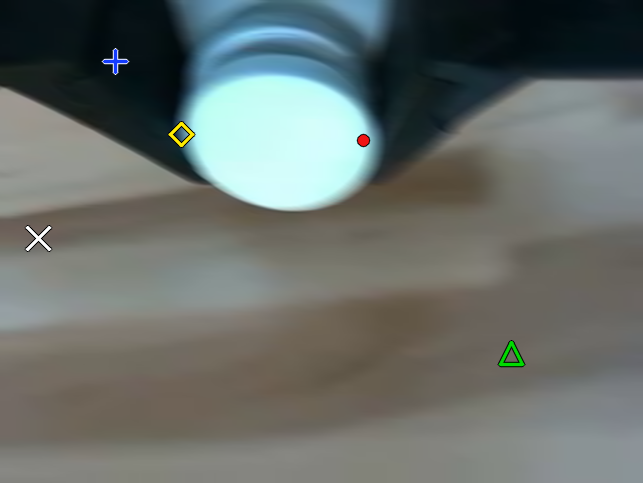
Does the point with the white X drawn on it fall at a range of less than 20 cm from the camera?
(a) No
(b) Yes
(b) Yes
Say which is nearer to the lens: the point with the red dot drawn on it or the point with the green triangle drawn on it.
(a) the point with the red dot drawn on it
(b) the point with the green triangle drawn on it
(a) the point with the red dot drawn on it
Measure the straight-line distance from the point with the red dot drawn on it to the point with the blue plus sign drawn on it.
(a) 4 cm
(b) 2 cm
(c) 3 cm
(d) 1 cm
(a) 4 cm
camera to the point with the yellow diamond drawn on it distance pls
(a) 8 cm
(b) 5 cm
(a) 8 cm
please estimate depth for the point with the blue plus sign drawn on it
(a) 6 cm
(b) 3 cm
(a) 6 cm
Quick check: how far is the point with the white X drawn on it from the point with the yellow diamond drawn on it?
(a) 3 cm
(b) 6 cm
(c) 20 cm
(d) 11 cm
(d) 11 cm
